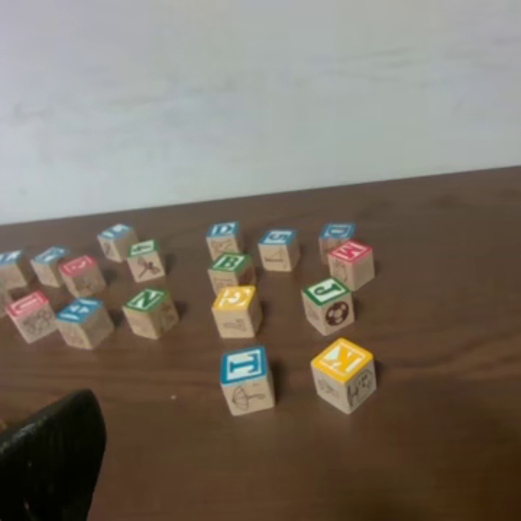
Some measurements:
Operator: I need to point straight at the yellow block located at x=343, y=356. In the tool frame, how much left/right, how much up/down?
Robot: right 0.3 inches, down 4.5 inches
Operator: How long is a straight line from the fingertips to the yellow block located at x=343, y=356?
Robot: around 8.3 inches
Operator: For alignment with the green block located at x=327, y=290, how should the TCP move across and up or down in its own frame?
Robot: left 0.2 inches, down 4.1 inches
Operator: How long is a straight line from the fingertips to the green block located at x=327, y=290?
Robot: around 10.8 inches
